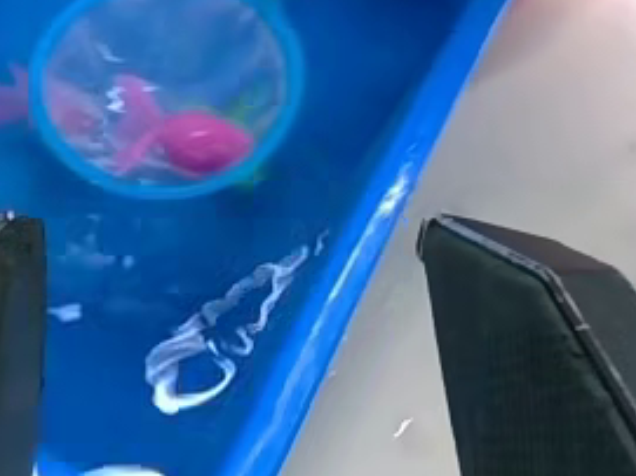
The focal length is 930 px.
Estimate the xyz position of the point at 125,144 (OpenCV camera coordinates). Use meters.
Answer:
(-0.054, -0.026, 0.256)

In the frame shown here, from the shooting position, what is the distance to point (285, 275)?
25.5 cm

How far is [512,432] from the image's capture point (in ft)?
0.26

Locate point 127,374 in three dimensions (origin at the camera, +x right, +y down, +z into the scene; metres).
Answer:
(-0.048, 0.034, 0.227)

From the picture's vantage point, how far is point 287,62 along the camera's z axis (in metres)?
0.28

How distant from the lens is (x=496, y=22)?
0.27 metres

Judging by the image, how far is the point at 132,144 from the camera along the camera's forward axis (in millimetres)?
257

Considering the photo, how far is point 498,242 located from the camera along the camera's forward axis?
87mm

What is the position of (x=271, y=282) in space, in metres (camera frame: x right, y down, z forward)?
(-0.013, 0.012, 0.253)

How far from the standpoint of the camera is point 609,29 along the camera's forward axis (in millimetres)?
424

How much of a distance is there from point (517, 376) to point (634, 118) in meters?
0.33

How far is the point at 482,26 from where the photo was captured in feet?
0.86

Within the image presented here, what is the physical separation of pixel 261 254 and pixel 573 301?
187 millimetres

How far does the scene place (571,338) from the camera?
71 mm

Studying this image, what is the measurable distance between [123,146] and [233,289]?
5.1cm

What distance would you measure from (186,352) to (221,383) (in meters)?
0.01
